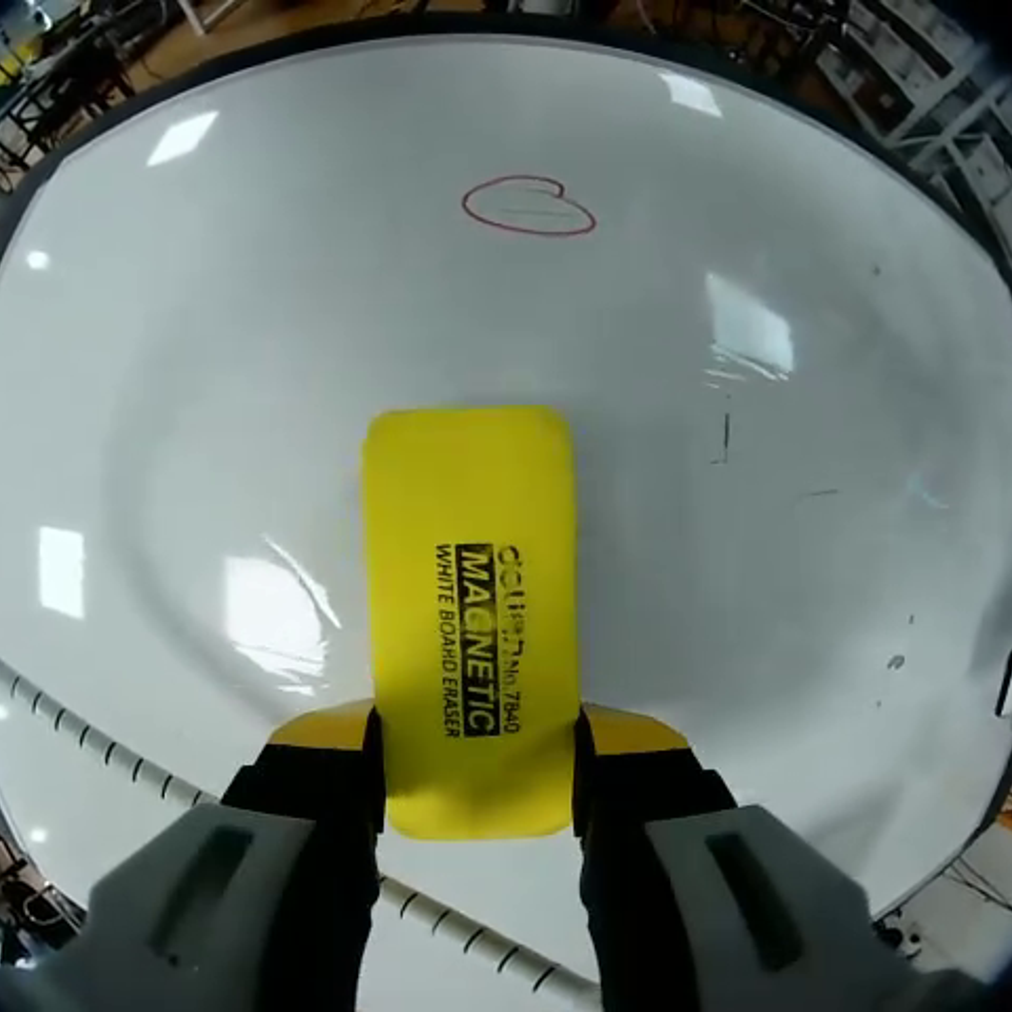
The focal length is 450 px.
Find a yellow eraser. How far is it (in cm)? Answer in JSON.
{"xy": [471, 490], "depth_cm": 9.2}
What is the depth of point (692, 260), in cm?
13.1
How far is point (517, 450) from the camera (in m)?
0.09
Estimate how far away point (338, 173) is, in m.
0.13
